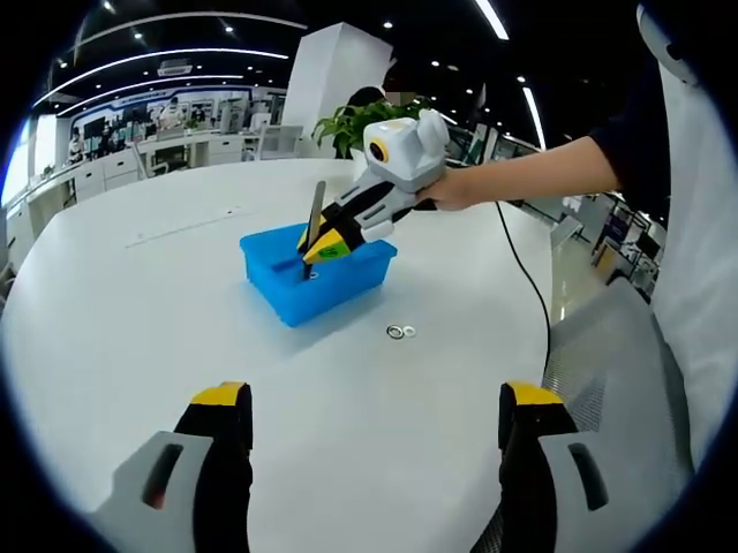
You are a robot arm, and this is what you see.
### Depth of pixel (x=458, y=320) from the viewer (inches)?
From the viewpoint of this photo, pixel (x=458, y=320) is 12.0 in away.

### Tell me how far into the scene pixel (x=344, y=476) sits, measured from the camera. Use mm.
The depth of pixel (x=344, y=476) is 128 mm.

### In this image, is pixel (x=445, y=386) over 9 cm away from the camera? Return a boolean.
True

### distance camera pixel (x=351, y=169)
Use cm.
The range from the camera to pixel (x=351, y=169) is 103.3 cm.

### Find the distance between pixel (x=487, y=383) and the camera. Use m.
The distance between the lens and pixel (x=487, y=383) is 0.224 m.

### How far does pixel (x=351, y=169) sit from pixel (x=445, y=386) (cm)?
The real-world distance between pixel (x=445, y=386) and pixel (x=351, y=169) is approximately 102.8 cm.

